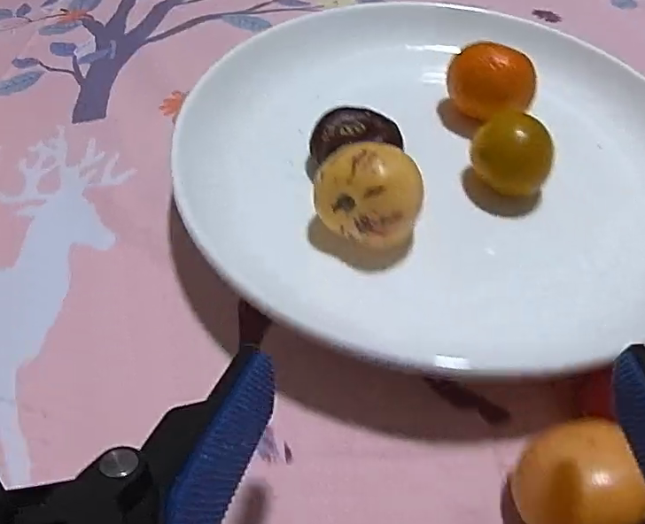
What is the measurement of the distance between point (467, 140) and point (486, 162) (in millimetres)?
49

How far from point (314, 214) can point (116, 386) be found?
10.8 centimetres

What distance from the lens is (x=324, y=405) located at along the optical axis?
183 mm

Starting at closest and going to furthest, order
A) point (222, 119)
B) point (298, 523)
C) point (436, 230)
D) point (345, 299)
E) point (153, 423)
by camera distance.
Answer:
point (298, 523), point (153, 423), point (345, 299), point (436, 230), point (222, 119)

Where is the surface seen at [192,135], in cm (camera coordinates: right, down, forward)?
(-5.8, -5.3, 23.0)

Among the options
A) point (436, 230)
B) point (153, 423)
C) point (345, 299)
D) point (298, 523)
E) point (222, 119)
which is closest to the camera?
point (298, 523)

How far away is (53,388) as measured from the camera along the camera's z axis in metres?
0.18

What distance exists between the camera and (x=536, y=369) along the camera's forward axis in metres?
0.15

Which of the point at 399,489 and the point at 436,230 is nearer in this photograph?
the point at 399,489

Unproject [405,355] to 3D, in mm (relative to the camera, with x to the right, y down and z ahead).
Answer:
(23, 27, 152)

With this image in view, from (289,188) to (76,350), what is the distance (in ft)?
0.38

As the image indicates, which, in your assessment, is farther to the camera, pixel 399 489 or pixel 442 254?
pixel 442 254

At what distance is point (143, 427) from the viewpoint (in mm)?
177

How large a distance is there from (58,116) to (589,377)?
31.1cm

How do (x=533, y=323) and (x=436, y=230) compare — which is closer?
(x=533, y=323)

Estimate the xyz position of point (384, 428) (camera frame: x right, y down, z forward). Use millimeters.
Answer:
(19, 56, 176)

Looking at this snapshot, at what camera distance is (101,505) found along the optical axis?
73 millimetres

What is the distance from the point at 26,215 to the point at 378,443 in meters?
0.20

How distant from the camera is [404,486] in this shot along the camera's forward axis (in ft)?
0.53

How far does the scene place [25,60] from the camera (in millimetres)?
349

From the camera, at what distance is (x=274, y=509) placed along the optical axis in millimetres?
159

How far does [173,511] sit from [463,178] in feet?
0.68

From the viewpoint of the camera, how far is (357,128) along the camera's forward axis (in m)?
0.24
